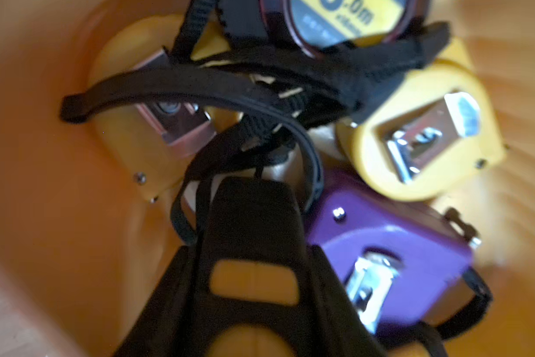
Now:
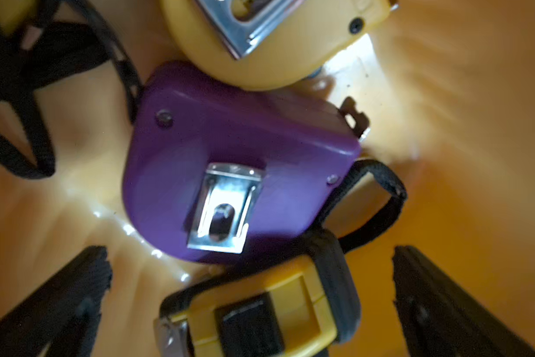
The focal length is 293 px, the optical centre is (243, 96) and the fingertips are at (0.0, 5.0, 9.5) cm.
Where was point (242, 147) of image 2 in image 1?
[389, 244]
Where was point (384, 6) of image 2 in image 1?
[502, 153]
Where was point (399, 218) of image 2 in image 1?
[484, 317]
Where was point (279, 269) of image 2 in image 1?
[399, 351]
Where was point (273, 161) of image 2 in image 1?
[409, 257]
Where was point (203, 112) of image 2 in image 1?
[365, 213]
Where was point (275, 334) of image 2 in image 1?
out of view
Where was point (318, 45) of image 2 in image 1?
[452, 174]
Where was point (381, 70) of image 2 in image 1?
[480, 189]
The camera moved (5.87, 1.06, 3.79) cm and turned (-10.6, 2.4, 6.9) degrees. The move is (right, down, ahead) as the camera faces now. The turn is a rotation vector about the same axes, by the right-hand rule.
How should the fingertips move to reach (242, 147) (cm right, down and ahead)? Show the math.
Match in image 1: (389, 244)
Lens distortion: small
With the camera's turn undone = (389, 244) rotated by (10.6, -2.4, -6.9) degrees = (377, 163)
Disparity in x = 377 - 242 = 135 px
Pixels from centre = 377 - 243 = 134 px
Depth = (focal length * move right - pixels from centre * move ahead) / disparity = (293 * 5.87 - 134 * 3.79) / 135 = (1719.91 - 507.86) / 135 = 1212.05 / 135 = 9.0 cm
Right of the camera = (x - centre x) * depth / focal length = (242 - 243) * 9.0 / 293 = 0.0 cm
Down from the camera = (y - centre y) * depth / focal length = (147 - 96) * 9.0 / 293 = 1.6 cm
Offset = (right, down, depth) - fingertips = (0.0, 1.6, 9.0) - (0.0, 5.0, 9.5) = (0.0, -3.4, -0.5) cm
Between the fingers? no
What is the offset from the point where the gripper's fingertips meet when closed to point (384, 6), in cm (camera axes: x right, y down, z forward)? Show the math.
Match in image 1: (502, 153)
Lens distortion: small
With the camera's turn undone = (502, 153) rotated by (10.6, -2.4, -6.9) degrees = (480, 68)
Disparity in x = 480 - 384 = 96 px
Pixels from centre = 480 - 243 = 237 px
Depth = (focal length * move right - pixels from centre * move ahead) / disparity = (293 * 5.87 - 237 * 3.79) / 96 = (1719.91 - 898.23) / 96 = 821.68 / 96 = 8.6 cm
Right of the camera ≈ 4.1 cm
Down from the camera ≈ -2.4 cm
Offset = (right, down, depth) - fingertips = (4.1, -2.4, 8.6) - (0.0, 5.0, 9.5) = (4.1, -7.4, -0.9) cm
Between the fingers? no
